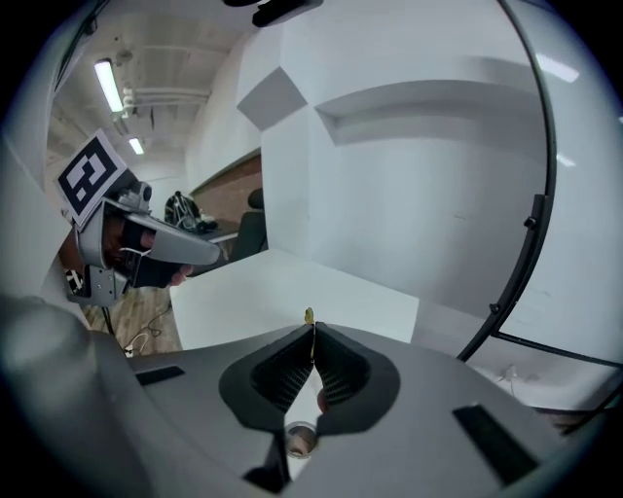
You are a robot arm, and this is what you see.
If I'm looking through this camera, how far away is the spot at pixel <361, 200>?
Around 25.1 inches.
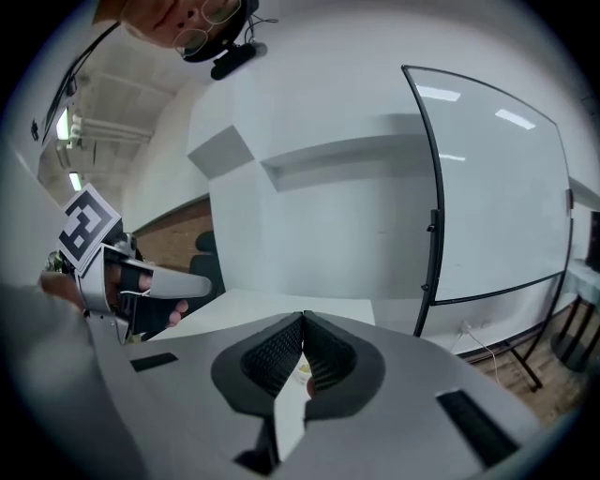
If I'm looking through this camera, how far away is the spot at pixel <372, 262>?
Around 27.5 inches.
